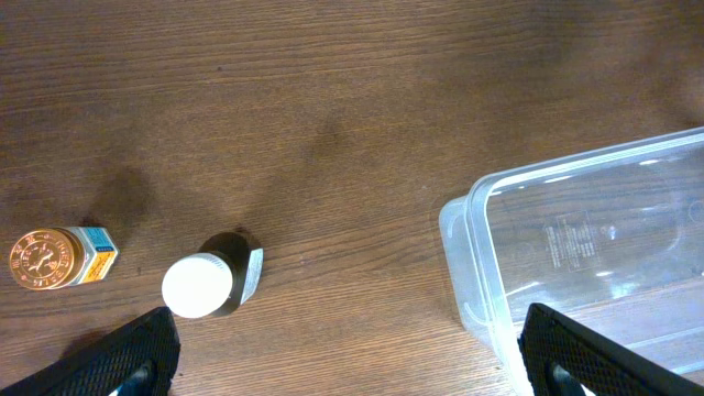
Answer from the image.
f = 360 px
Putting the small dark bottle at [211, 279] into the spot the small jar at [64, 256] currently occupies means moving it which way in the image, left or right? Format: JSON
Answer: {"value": "left"}
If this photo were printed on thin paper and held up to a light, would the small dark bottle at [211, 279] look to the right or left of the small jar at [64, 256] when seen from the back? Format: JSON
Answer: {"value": "left"}
